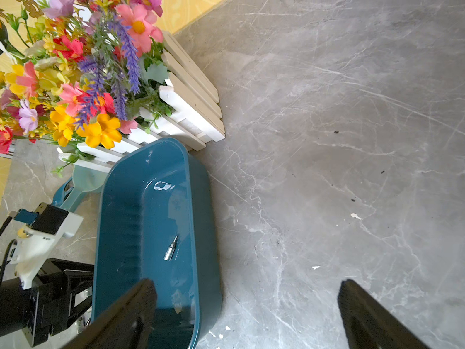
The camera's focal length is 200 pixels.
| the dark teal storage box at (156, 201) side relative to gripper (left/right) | left |
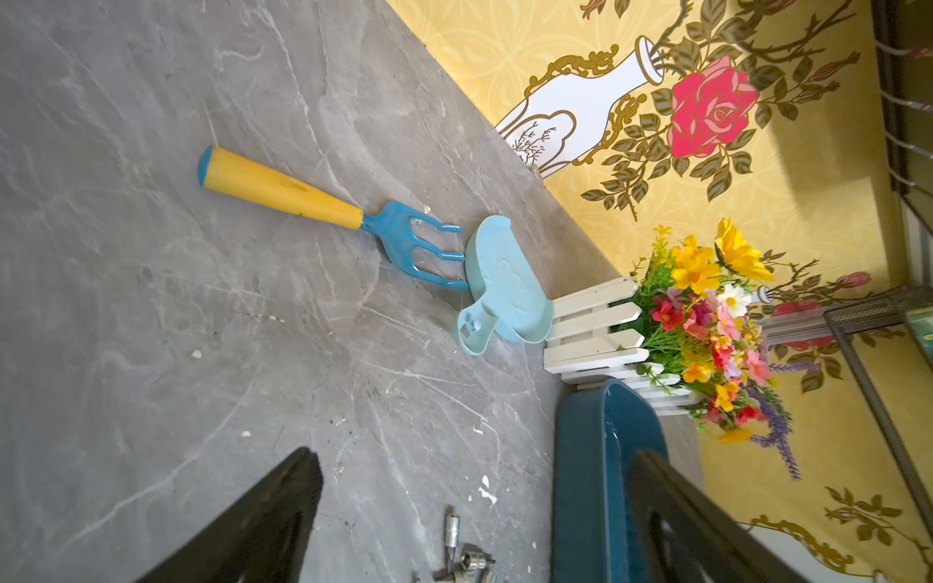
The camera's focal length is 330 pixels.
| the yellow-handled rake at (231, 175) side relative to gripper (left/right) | left |
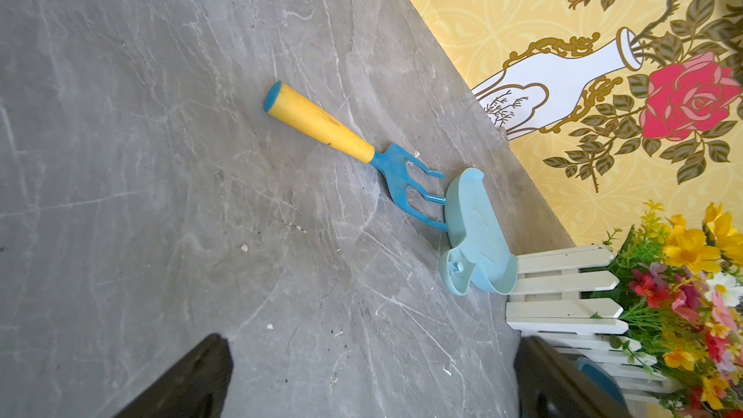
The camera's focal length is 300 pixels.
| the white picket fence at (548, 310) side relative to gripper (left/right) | right |
